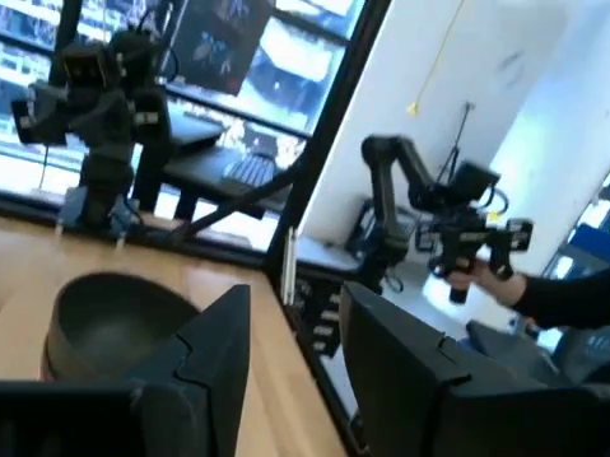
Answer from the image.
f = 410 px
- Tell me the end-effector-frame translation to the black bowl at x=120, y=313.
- left: 14.2 centimetres, down: 15.3 centimetres, forward: 25.0 centimetres
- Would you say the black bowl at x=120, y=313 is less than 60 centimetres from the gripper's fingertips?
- yes
